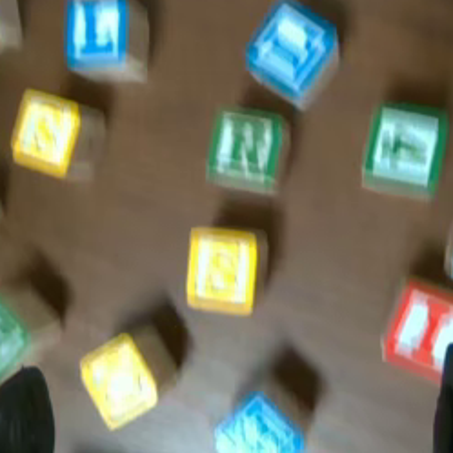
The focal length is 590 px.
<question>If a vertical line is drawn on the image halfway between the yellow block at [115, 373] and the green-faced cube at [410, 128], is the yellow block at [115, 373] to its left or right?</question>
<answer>Left.</answer>
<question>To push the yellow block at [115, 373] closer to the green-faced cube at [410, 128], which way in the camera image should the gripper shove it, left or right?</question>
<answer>Right.</answer>
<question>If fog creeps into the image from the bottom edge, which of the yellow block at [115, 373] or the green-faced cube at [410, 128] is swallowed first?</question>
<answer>The yellow block.</answer>
